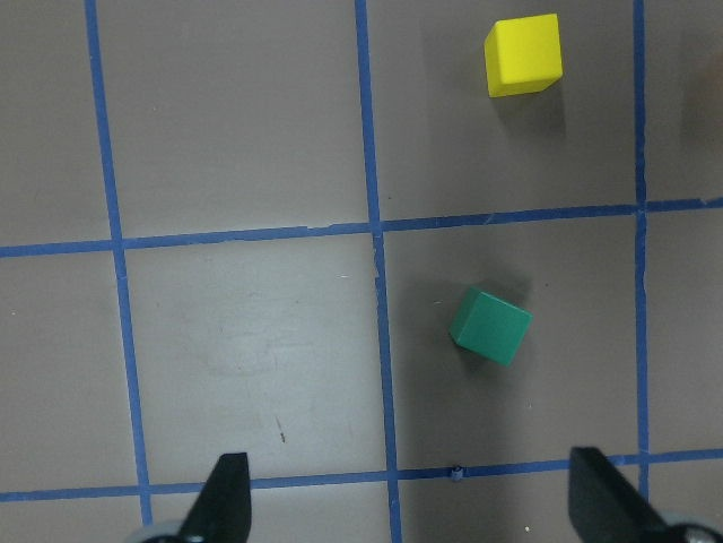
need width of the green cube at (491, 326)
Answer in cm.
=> Maybe 6.1 centimeters.
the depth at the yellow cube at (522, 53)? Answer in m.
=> Estimated at 0.413 meters.
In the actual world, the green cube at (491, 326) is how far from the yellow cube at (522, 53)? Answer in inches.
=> Roughly 8.6 inches in a straight line.
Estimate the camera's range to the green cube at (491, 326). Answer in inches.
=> About 17.3 inches from the camera.
